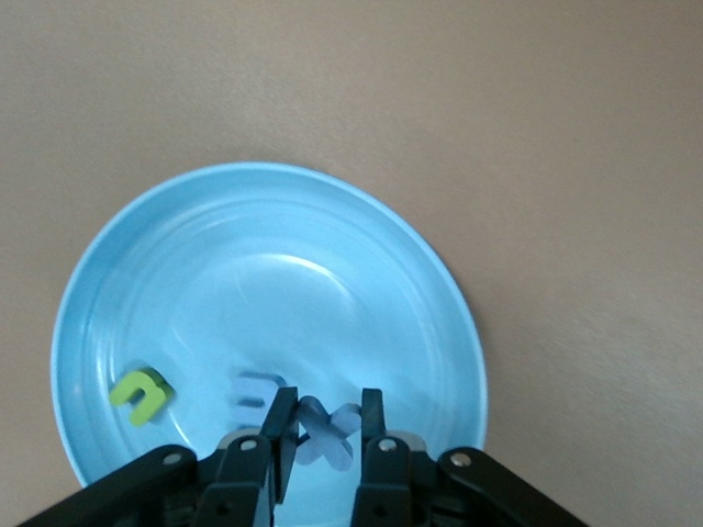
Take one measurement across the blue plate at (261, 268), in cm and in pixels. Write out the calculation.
Actual size: about 18.5 cm
Edge pixels: (55, 332), (462, 298)
Size in pixels = sqrt((462 - 55)^2 + (332 - 298)^2) = 408 px
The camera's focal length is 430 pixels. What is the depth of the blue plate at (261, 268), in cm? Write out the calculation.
Depth = focal length * actual size / size in pixels = 430 * 18.5 / 408 = 19.5 cm
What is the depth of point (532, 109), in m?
0.185
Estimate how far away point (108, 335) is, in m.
0.209
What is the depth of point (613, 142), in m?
0.181
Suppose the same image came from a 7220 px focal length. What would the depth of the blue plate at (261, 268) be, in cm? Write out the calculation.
Depth = focal length * actual size / size in pixels = 7220 * 18.5 / 408 = 327.4 cm
